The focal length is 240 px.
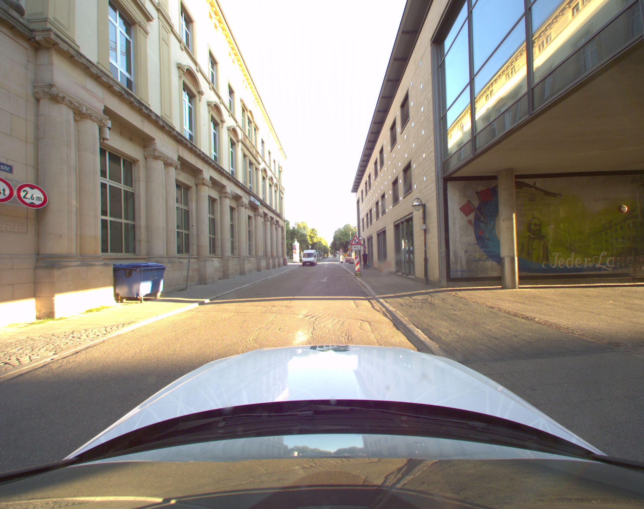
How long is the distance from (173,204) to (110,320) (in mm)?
6373

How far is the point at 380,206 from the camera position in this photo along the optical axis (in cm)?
1981

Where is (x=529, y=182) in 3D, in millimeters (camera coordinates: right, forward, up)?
(7780, 9258, 2688)

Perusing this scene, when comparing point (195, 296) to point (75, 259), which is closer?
point (75, 259)

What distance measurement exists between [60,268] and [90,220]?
64.9 inches

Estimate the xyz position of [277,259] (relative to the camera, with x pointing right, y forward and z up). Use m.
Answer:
(-6.34, 30.96, -0.80)

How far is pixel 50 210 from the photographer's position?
20.5 ft

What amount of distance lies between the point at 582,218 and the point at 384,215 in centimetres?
1091

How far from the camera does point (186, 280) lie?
40.2 ft

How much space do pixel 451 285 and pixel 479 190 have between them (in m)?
3.79

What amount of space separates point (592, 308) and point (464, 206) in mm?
4930

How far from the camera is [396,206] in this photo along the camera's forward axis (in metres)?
15.0

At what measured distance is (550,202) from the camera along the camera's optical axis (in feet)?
30.2

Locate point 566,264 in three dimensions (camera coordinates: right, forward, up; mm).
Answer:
(9115, 9169, -441)

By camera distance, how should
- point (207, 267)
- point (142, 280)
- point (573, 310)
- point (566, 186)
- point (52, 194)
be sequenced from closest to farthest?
point (573, 310)
point (52, 194)
point (142, 280)
point (566, 186)
point (207, 267)

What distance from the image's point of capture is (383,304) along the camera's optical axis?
749cm

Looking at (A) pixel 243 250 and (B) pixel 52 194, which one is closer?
(B) pixel 52 194

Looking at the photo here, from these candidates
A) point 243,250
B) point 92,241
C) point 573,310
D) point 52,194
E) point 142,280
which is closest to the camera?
point 573,310

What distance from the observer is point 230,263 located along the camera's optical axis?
16.7 meters

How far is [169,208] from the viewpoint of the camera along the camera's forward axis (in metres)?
10.8

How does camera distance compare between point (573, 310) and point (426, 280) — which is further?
point (426, 280)

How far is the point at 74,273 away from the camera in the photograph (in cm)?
656

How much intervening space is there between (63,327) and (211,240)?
10.8 meters
